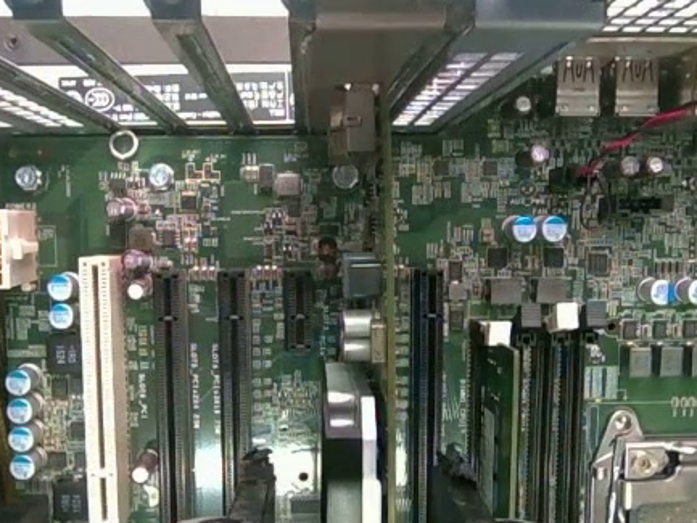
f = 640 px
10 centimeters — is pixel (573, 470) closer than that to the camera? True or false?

False.

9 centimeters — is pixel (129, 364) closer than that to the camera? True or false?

False.

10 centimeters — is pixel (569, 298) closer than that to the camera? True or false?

False.

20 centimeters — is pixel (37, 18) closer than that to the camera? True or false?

True.

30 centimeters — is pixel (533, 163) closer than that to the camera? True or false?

True.

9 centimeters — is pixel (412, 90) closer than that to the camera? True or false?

False.

